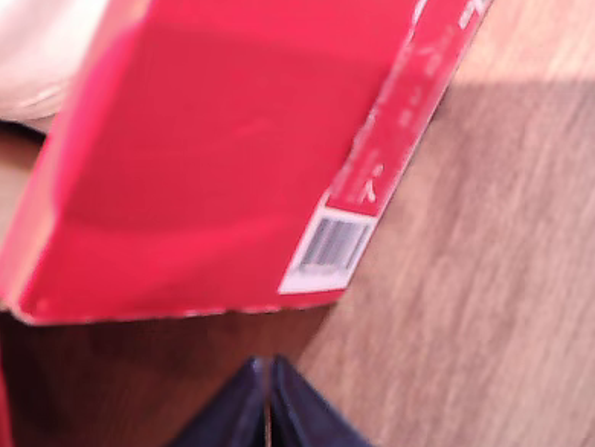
Which one's nearer, point <565, 72> or the red shoebox at <247, 81>?
Answer:
red shoebox at <247, 81>
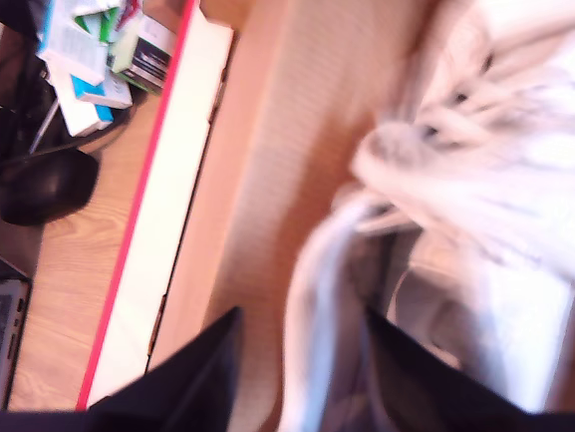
Which one's nearer, point <180, 205> or point <60, 196>?
Answer:
point <180, 205>
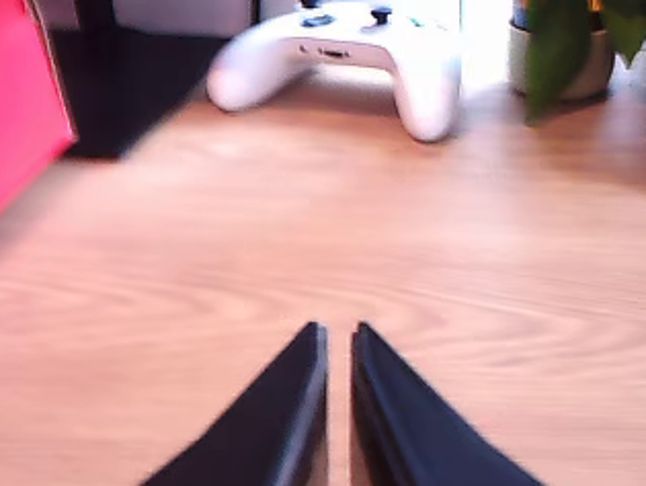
Which one's nearer, point <234, 19> or point <519, 9>?
Answer:
point <519, 9>
